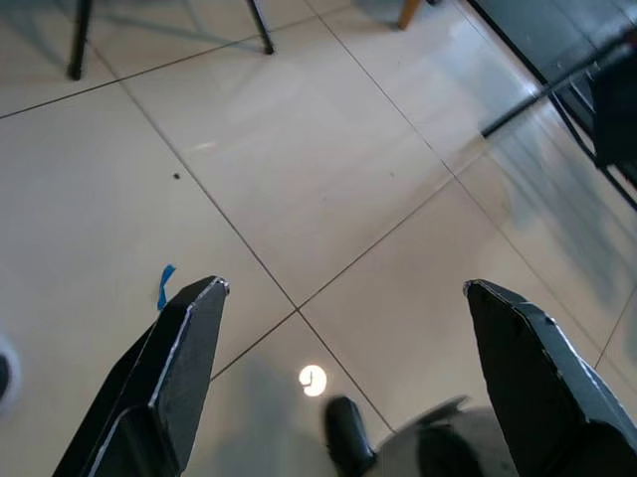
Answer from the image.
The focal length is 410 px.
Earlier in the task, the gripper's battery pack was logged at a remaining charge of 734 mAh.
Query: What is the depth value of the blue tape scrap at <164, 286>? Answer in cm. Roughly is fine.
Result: 76 centimetres
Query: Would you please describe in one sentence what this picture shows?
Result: The picture looks down past two black gripper fingers at a shiny, pale tiled floor with a small blue scrap, a dark speck, some furniture legs near the top and part of a dark shoe at the bottom.
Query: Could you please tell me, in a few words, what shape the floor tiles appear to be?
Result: Flat and four-sided
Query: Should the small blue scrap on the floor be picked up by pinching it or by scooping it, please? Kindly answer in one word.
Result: Pinching
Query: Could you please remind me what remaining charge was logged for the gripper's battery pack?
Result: The remaining charge logged for the battery pack was 734 mAh.
